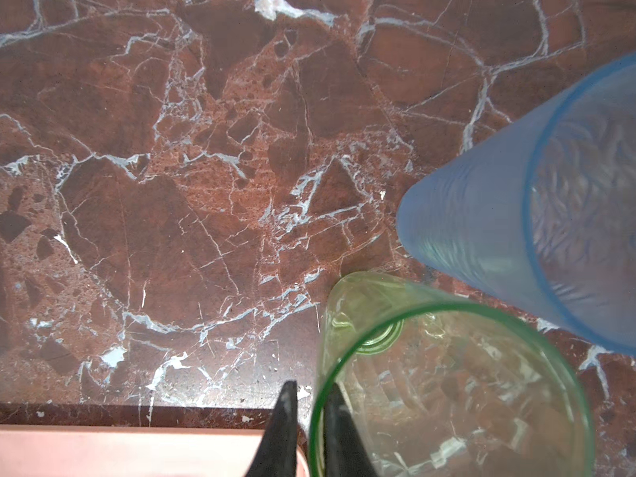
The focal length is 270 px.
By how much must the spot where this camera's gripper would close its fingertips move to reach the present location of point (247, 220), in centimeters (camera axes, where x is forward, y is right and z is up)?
(12.1, -5.2, 6.4)

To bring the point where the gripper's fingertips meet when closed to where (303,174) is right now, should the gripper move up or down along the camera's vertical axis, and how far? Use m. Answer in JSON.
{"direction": "up", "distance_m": 0.099}

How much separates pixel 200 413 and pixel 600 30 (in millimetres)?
427

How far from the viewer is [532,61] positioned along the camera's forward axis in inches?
8.64

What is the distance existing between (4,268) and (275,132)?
24.5cm

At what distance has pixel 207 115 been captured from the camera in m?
0.211

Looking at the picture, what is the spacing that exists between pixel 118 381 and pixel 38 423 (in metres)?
0.077

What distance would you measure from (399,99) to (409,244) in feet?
0.353

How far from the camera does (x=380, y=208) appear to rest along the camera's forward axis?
21.9 centimetres

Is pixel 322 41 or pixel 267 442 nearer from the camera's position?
pixel 267 442

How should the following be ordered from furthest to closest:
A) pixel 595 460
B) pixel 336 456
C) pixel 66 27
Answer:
pixel 595 460
pixel 66 27
pixel 336 456

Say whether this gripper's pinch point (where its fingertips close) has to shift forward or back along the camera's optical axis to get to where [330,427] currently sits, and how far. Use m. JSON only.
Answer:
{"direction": "back", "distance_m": 0.022}

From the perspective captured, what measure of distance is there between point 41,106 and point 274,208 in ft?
0.660

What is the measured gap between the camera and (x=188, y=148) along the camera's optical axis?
211 millimetres

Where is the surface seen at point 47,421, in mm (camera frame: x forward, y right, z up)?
(214, -227, -144)

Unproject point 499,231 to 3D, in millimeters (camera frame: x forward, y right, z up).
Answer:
(91, 59, 2)

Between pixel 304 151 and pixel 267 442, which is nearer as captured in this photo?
pixel 267 442

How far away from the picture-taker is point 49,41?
0.205 meters

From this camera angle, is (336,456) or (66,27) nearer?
(336,456)

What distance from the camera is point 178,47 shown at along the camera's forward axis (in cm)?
20.9

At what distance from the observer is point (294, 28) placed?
21.2 cm

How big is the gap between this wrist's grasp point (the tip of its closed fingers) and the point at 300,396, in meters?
0.146

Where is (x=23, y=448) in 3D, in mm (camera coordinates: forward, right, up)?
(210, -244, -163)

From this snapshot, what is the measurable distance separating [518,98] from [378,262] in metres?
0.163

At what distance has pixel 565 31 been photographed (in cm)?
22.0

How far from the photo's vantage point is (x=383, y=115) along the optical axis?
217mm

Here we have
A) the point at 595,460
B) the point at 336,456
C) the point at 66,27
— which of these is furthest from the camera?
the point at 595,460
